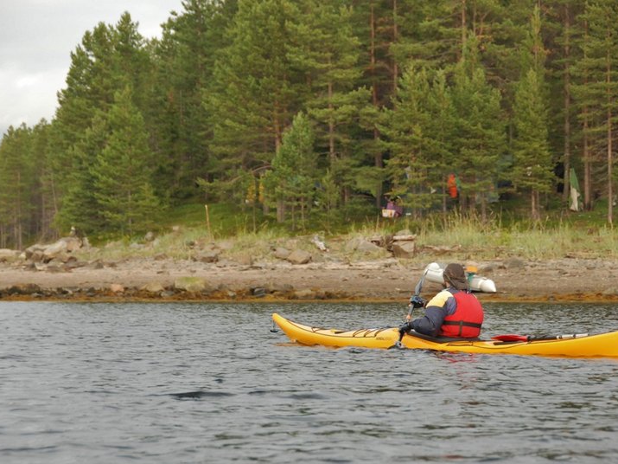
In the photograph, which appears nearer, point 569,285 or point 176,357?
point 176,357

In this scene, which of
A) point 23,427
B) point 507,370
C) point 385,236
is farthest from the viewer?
point 385,236

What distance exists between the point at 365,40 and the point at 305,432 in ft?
147

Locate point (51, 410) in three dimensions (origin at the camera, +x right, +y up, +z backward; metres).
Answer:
(-3.36, -2.33, -10.44)

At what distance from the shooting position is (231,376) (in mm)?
12863

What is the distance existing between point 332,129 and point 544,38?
1662 cm

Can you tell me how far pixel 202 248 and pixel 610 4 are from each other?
25243 mm

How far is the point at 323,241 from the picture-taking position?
127 ft

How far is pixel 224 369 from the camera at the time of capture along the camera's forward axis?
1354 cm

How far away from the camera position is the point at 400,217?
48.2 metres

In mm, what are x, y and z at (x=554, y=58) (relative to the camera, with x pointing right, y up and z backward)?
(16626, 11738, -54049)

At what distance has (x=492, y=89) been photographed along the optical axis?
4619 cm

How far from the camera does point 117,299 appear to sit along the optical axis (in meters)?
27.7

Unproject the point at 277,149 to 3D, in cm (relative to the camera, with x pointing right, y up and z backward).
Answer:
(-178, 473, -4579)

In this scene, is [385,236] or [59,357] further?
[385,236]

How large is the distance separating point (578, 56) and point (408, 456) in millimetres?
44484

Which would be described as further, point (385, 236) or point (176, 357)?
point (385, 236)

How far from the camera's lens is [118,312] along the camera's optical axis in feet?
78.6

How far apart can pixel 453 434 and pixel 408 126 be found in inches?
1377

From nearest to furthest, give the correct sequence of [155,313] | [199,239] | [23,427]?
1. [23,427]
2. [155,313]
3. [199,239]

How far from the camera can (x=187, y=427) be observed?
30.8 feet

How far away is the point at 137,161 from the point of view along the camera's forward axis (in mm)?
51780

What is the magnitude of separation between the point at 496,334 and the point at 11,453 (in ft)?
37.6
